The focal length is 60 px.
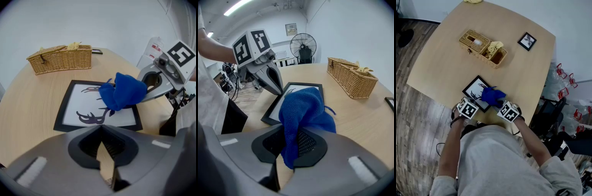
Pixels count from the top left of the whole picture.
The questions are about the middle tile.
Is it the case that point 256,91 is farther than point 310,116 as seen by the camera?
Yes

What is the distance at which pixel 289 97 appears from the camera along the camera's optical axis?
0.327ft

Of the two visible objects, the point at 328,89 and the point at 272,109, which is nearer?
the point at 272,109

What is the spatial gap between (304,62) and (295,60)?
571 mm

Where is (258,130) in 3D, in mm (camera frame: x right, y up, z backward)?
(-51, -46, -64)

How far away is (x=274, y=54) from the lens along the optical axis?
13.7 cm

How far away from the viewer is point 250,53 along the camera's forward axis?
7.4 centimetres

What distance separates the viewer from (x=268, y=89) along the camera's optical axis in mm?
166

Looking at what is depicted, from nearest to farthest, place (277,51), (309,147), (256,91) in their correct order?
(309,147), (256,91), (277,51)

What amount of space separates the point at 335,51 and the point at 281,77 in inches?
52.13

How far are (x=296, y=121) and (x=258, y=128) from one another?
113 mm

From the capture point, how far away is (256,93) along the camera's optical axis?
168.1 centimetres

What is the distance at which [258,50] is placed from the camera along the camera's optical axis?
0.086 m

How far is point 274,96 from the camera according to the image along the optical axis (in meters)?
0.217

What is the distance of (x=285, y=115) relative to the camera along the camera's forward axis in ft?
0.286

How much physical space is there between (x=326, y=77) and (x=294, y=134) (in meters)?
0.332

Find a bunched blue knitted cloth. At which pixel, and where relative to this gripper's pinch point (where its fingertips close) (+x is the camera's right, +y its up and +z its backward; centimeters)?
(303,107), offset (2.6, 3.4, 1.3)

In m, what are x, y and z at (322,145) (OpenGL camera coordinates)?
(0.028, -0.048, -0.047)
